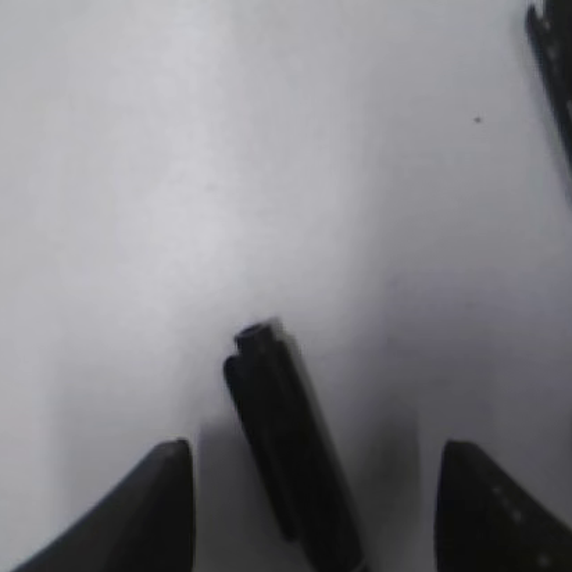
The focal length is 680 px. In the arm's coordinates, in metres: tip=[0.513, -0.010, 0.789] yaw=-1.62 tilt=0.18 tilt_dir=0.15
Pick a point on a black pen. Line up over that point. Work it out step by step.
Black pen: at (295, 472)
Where the gripper would land: (312, 470)
Gap right in the image ≈ -0.004 m
Gap up in the image ≈ -0.001 m
Image right, in the arm's axes = (cos(yaw), sin(yaw)) = (cos(-1.62), sin(-1.62)) = (-0.049, -0.999)
Image up, in the arm's axes = (-sin(yaw), cos(yaw)) = (0.999, -0.049)
Move = gap right × image right + gap up × image up = -0.004 × (-0.049, -0.999) + (-0.001) × (0.999, -0.049) = (-0.001, 0.004) m
Goal = tip + move = (0.513, -0.010) + (-0.001, 0.004) = (0.512, -0.006) m
Length of the move = √((-0.001)² + 0.004²) = 0.004 m
Lined up already (within 0.02 m)? 0.004 < 0.02, so yes
